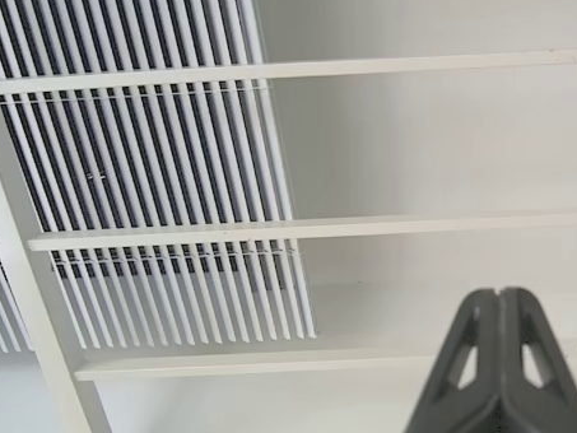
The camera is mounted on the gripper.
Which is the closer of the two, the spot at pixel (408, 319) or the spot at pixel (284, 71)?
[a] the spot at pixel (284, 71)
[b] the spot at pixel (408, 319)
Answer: [a] the spot at pixel (284, 71)
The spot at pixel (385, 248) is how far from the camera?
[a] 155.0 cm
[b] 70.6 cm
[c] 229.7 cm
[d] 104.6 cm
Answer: [d] 104.6 cm
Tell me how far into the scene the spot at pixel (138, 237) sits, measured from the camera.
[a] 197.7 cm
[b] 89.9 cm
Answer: [b] 89.9 cm
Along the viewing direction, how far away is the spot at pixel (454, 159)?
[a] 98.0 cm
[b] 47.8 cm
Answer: [a] 98.0 cm
